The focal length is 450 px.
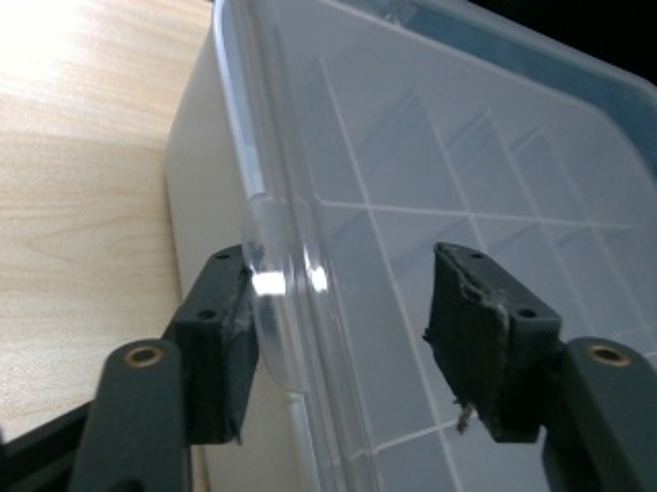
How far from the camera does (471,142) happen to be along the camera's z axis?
227 mm

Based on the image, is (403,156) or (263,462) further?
(403,156)

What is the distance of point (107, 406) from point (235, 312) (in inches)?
0.99

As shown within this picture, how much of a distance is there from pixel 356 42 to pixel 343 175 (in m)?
0.066

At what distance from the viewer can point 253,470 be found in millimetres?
94

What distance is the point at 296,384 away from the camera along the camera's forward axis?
0.076m

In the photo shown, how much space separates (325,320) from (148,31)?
0.212 metres

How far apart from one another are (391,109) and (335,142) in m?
0.039

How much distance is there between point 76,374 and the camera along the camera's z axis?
5.60 inches

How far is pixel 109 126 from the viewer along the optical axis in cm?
18.9

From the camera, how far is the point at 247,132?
0.090 meters

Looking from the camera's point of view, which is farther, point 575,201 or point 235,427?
point 575,201

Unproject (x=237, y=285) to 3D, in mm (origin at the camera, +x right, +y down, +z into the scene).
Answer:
(-17, 7, 81)

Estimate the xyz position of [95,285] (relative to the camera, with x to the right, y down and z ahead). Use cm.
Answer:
(-8.4, 1.4, 15.7)

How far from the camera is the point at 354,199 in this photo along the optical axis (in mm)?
174

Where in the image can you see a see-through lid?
(491, 175)

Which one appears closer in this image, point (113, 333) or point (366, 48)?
point (113, 333)

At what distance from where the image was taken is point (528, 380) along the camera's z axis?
0.073m
